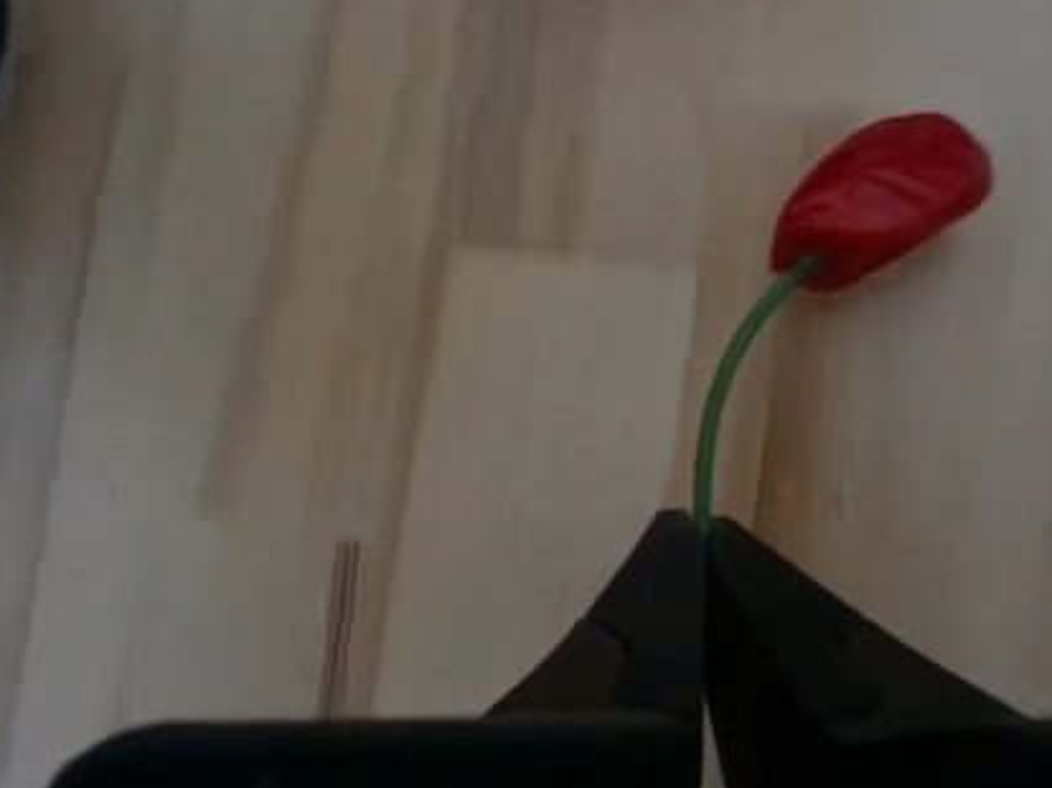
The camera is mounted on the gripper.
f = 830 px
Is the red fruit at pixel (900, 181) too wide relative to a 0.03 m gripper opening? No
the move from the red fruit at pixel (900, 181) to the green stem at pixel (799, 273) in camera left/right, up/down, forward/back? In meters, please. left 0.012, down 0.011 and forward 0.008
